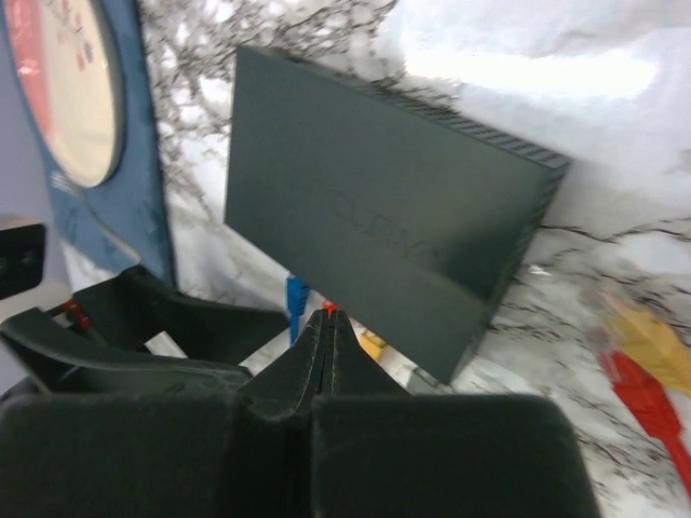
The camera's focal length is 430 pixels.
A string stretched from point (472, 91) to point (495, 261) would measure 6.7 centimetres.
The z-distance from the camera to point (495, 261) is 14.9 centimetres.
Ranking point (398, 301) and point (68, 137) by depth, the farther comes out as point (68, 137).
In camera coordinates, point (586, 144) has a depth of 14.2 centimetres.
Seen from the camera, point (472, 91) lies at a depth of 16.1 centimetres.
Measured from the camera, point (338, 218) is 19.2 centimetres away.
